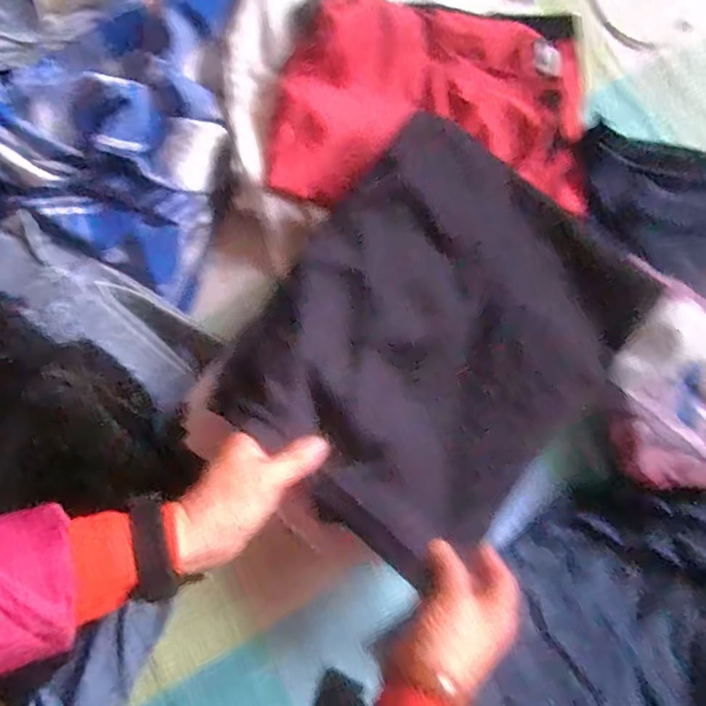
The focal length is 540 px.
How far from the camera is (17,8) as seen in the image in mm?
594

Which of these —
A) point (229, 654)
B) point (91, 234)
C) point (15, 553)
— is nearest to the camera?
point (15, 553)

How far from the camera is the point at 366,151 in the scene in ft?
1.64

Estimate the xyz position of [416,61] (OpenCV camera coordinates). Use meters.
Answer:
(0.063, -0.290, 0.537)

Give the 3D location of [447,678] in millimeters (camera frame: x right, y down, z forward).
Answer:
(61, 209, 347)

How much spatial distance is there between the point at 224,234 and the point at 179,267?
0.06m

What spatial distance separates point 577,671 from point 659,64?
649 mm

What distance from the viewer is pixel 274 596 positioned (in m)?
0.51

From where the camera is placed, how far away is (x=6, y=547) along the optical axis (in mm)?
307

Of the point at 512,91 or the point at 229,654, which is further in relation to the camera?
the point at 512,91

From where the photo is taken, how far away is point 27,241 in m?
0.53

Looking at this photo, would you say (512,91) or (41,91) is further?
(512,91)

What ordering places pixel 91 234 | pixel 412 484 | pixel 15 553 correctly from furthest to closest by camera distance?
pixel 91 234
pixel 412 484
pixel 15 553

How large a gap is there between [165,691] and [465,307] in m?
0.43

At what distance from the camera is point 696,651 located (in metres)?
0.47

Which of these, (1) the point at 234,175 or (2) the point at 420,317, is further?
(1) the point at 234,175

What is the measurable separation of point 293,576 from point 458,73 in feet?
1.74

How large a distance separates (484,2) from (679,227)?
327mm

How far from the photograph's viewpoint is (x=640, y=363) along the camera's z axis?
0.49m

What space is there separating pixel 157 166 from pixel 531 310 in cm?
37.3

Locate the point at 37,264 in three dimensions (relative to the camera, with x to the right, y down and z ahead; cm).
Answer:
(-30.7, -8.6, 52.4)

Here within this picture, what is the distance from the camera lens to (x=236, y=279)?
551 mm

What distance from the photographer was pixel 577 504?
1.646 feet
